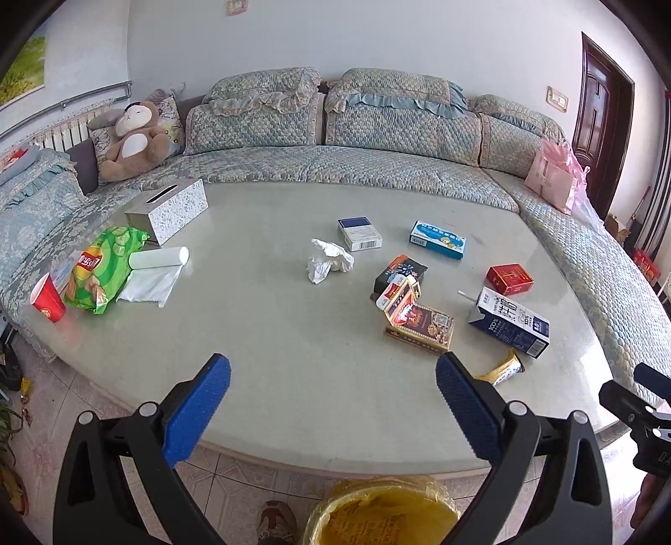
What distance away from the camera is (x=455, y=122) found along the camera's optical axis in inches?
44.84

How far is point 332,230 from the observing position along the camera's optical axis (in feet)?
1.695

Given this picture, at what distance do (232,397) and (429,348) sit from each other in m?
0.247

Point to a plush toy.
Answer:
[131,140]

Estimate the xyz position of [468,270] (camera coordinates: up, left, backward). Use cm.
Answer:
(2.3, -25.2, -43.2)

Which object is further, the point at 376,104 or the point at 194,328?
the point at 376,104

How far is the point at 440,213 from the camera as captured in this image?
0.598 meters

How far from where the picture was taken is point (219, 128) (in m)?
1.284

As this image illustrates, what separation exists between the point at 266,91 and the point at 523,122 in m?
1.671

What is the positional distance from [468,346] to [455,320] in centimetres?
4.6

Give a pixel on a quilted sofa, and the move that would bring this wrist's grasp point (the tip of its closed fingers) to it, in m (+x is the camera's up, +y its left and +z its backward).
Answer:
(336, 168), offset (0.504, -0.015, -0.854)

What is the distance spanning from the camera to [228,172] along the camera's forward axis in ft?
3.226

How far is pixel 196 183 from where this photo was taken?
53.6 centimetres

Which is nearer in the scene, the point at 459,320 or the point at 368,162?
the point at 459,320

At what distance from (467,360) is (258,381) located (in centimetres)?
26.6

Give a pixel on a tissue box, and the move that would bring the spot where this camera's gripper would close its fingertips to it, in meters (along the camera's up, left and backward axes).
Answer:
(167, 210), offset (0.195, 0.366, -0.342)

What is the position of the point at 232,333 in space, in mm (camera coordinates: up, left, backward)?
(-69, 135, -324)

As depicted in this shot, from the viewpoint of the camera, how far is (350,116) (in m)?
1.209

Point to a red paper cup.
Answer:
(48, 297)

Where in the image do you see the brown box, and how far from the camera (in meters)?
(419, 327), 0.315 meters

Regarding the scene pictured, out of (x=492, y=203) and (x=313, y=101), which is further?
(x=313, y=101)

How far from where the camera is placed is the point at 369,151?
1.255m

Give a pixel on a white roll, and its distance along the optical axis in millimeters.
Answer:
(159,257), 412 millimeters
